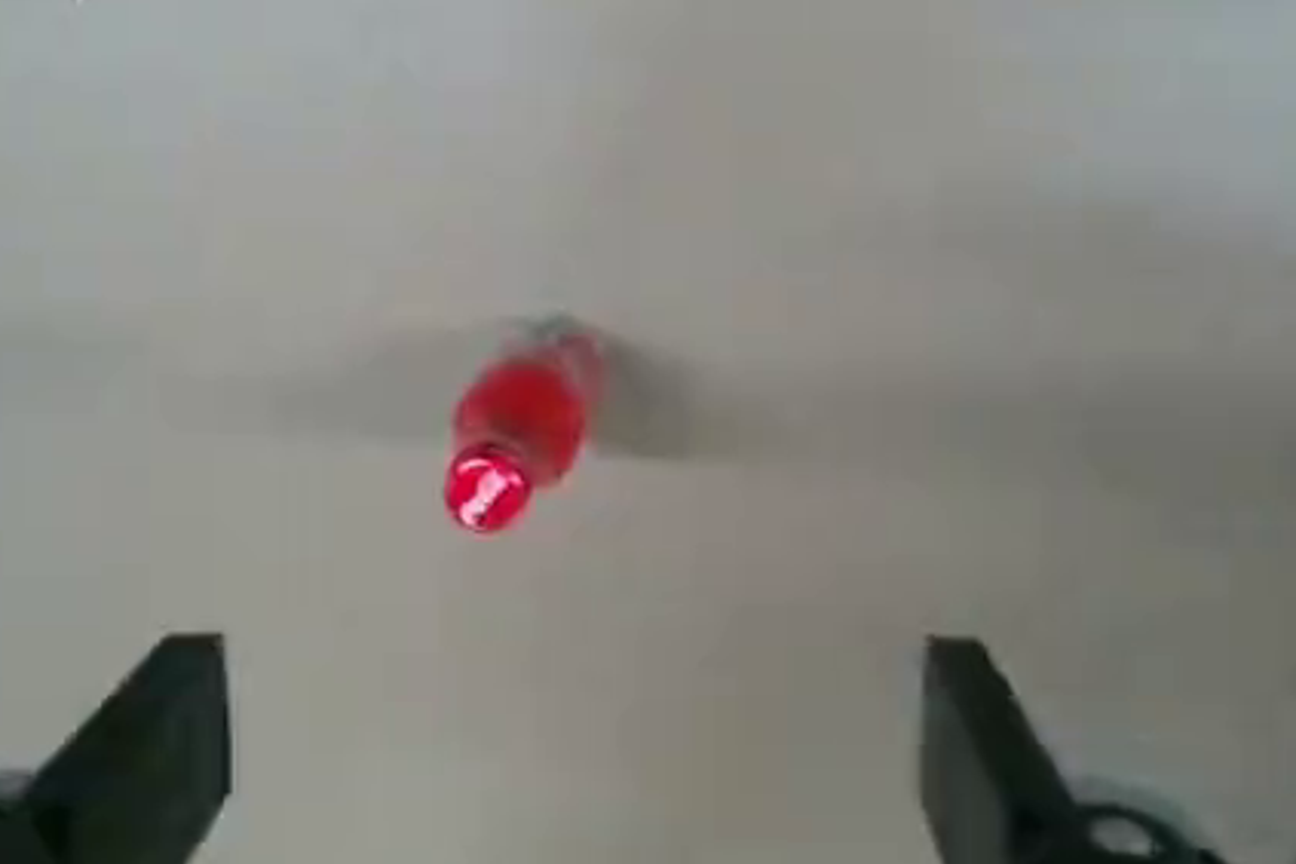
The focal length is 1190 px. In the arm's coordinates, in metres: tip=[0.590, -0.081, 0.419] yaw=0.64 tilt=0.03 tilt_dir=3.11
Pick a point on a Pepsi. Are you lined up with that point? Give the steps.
Pepsi: pixel (519, 433)
Going straight down, the gripper lands at: (662, 277)
Gap right in the picture ≈ -0.049 m
Gap up in the picture ≈ -0.039 m
Picture right, in the arm's axes = (cos(yaw), sin(yaw)) = (cos(0.64), sin(0.64)) = (0.802, 0.597)
Picture up, in the arm's axes = (-sin(yaw), cos(yaw)) = (-0.597, 0.802)
Move = gap right * picture right + gap up * picture up = -0.049 * (0.802, 0.597) + (-0.039) * (-0.597, 0.802) = (-0.016, -0.061) m
New position = tip + move = (0.590, -0.081) + (-0.016, -0.061) = (0.574, -0.142) m
Length of the move = sqrt((-0.016)^2 + (-0.061)^2) = 0.063 m
Lined up (within 0.02 m)? 0.063 >= 0.02, so no
